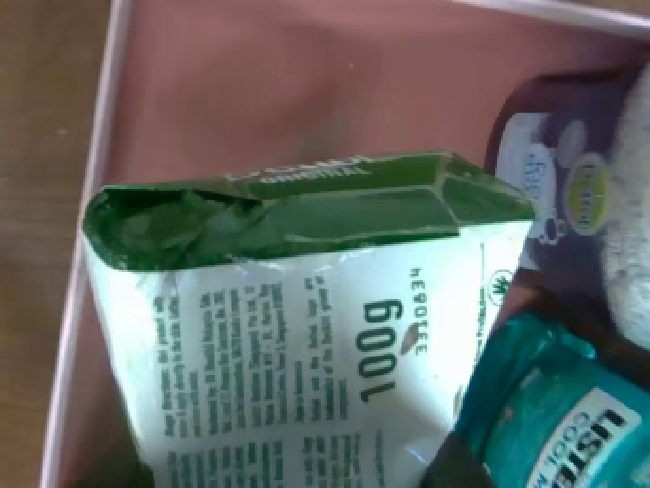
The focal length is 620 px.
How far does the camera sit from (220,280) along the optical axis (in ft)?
0.20

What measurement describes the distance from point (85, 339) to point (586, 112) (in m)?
0.17

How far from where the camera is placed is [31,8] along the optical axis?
9.21 inches

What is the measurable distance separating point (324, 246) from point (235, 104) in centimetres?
19.8

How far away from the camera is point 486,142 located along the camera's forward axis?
0.27 m

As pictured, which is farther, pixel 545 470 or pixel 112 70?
pixel 545 470

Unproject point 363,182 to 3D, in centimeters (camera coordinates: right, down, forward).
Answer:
(0.4, -0.7, 7.2)

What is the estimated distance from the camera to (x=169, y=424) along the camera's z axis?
66 millimetres

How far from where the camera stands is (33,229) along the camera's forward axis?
24.7 cm

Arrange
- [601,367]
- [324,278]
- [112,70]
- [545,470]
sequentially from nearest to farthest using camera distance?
[324,278]
[112,70]
[545,470]
[601,367]

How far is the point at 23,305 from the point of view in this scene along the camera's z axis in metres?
0.25

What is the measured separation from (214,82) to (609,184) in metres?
0.15

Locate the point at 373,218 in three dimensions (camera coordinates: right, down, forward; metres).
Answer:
(0.005, -0.003, 0.067)

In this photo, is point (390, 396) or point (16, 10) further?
point (16, 10)

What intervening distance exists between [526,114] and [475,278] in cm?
18.7

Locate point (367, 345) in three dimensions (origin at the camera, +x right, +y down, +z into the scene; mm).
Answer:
(4, 11, 68)

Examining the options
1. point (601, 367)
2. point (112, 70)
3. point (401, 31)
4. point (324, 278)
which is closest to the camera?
point (324, 278)

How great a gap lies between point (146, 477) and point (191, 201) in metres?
0.03

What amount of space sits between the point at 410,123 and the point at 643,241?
4.55 inches

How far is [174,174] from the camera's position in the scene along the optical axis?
251 mm

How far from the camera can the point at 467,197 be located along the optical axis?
0.231 ft

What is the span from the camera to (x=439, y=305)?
0.223 ft

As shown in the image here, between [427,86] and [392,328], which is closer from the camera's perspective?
[392,328]
